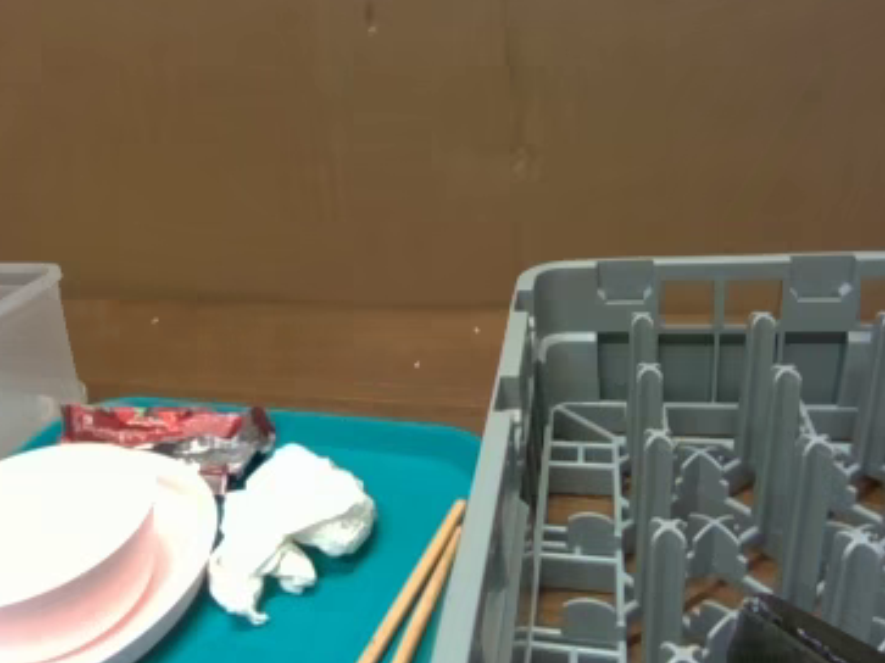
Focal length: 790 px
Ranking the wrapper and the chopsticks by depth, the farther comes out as the wrapper.
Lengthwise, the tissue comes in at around 85 mm.
